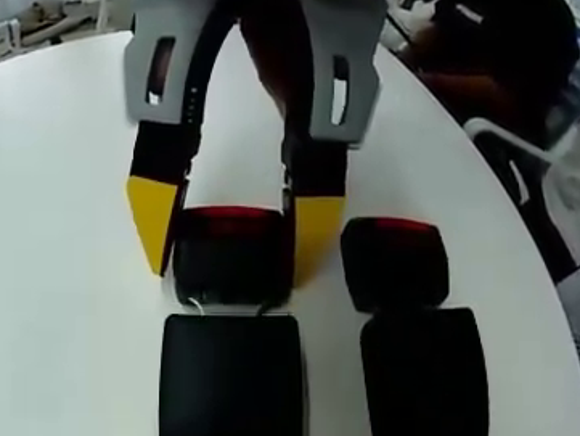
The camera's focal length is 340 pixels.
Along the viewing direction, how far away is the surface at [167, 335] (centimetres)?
Looking through the camera, the surface at [167, 335] is about 10.4 cm away.
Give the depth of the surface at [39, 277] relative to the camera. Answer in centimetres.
The surface at [39, 277] has a depth from the camera of 14.1 cm.
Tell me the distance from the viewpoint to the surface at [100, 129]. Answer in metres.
Along the camera's viewing axis, the surface at [100, 129] is 0.243 m out.
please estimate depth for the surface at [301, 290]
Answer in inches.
Measured from the camera, the surface at [301, 290] is 6.4 in away.
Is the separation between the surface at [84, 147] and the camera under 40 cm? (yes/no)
Yes.
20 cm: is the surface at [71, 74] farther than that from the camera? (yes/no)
Yes.
